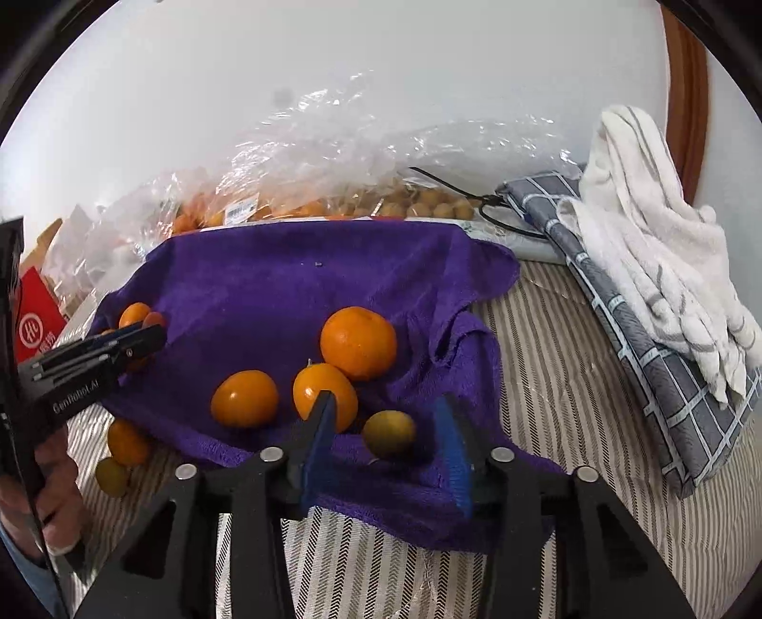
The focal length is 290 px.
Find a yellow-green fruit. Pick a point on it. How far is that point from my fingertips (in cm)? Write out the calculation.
Where the fingertips would meet: at (389, 405), depth: about 12.9 cm
Yellow-green fruit: at (389, 432), depth: about 12.5 cm
Ahead = object depth - fingertip depth = 12.5 - 12.9 = -0.4 cm
Right of the fingertips: about 0.0 cm
Down from the fingertips: about 1.2 cm
Straight-line distance = sqrt(ahead^2 + right^2 + down^2) = sqrt((-0.4)^2 + 0.0^2 + 1.2^2) = 1.3 cm
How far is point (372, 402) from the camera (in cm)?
15.6
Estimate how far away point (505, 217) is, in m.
0.27
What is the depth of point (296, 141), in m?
0.30
